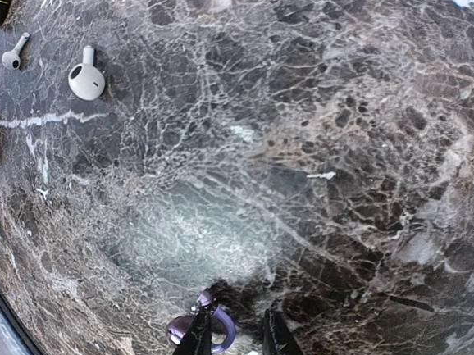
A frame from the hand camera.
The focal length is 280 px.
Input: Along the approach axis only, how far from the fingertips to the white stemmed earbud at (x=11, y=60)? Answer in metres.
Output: 0.115 m
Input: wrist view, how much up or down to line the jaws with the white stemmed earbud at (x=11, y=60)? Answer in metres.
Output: Up: 0.105 m
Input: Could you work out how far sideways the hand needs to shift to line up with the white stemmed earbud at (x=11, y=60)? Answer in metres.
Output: Left: 0.172 m
